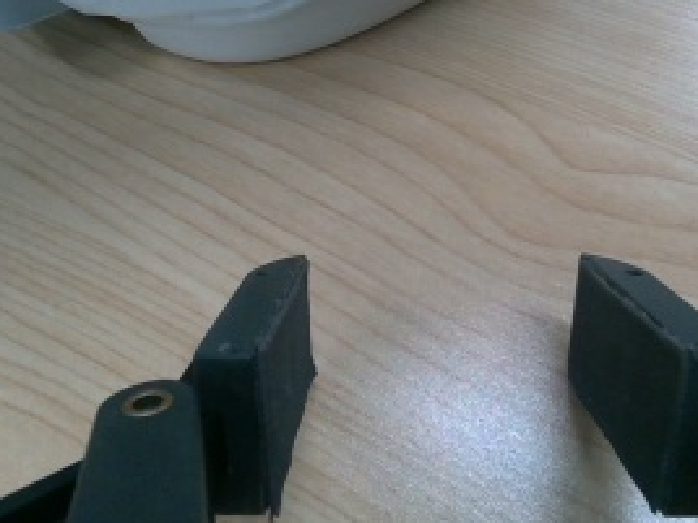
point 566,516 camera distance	91 millimetres
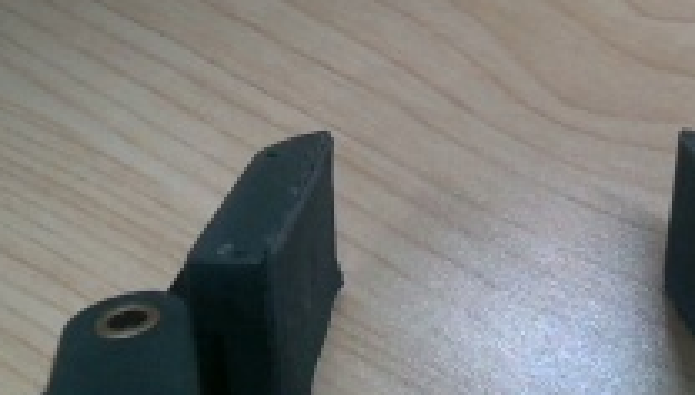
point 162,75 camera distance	139 millimetres
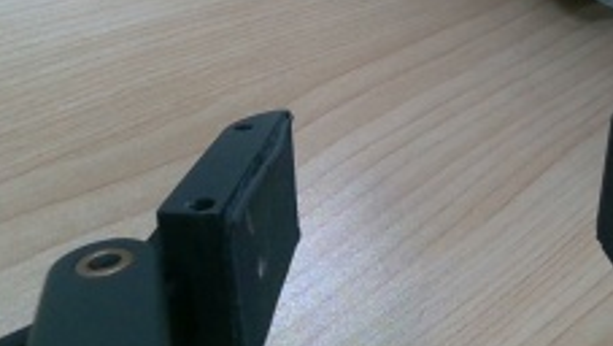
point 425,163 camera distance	202 millimetres
